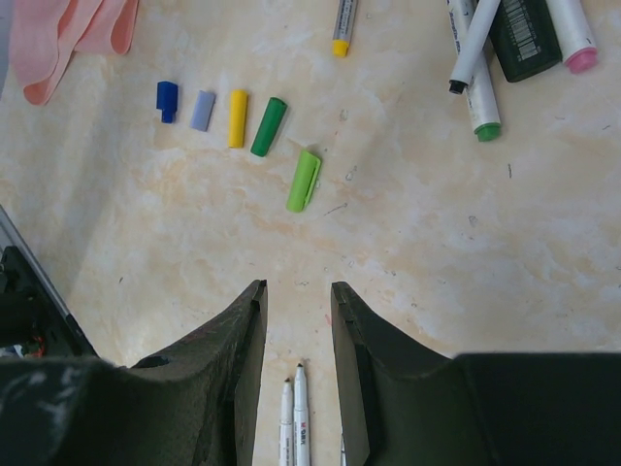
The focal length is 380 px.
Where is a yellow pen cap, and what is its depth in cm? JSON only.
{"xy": [238, 96], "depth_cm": 27.9}
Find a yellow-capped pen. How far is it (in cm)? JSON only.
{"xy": [343, 29], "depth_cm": 23.5}
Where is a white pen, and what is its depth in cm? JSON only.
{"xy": [301, 398], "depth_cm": 26.0}
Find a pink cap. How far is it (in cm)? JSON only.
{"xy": [583, 60], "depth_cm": 17.3}
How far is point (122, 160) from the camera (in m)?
0.37
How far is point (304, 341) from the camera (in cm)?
26.6
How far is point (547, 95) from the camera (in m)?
0.19
